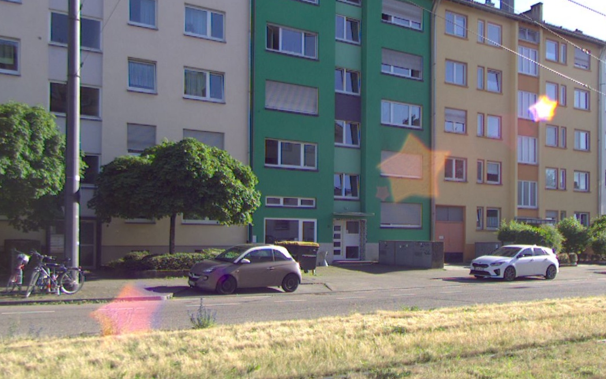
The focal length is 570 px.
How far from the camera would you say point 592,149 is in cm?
4256

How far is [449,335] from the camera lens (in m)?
7.21

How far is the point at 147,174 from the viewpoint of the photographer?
20837mm

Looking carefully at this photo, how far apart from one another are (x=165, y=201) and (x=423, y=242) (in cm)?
1343

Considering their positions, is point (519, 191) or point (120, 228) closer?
point (120, 228)

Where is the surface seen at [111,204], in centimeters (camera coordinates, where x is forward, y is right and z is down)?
(2114, -712, 53)

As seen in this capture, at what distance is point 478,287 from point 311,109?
14951mm

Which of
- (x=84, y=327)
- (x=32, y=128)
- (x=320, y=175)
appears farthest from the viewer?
(x=320, y=175)

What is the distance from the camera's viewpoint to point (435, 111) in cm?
3472

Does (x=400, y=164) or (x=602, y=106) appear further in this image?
(x=602, y=106)

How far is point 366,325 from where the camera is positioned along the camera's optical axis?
8.19 m

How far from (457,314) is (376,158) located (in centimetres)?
2316

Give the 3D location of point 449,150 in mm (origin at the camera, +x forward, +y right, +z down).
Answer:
(35139, 9012, -2267)

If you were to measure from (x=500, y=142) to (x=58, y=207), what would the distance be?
28.1 m

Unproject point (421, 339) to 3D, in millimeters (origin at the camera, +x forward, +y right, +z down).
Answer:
(6922, 1466, 1775)

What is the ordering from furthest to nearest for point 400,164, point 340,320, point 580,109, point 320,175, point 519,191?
point 580,109 → point 519,191 → point 400,164 → point 320,175 → point 340,320

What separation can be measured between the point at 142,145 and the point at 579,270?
847 inches

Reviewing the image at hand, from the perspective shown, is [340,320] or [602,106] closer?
[340,320]

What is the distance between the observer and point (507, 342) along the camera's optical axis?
6.89m

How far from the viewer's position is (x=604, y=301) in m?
11.2

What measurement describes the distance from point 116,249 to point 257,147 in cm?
833

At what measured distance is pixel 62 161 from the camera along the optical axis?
60.3ft

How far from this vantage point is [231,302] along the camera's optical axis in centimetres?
1382
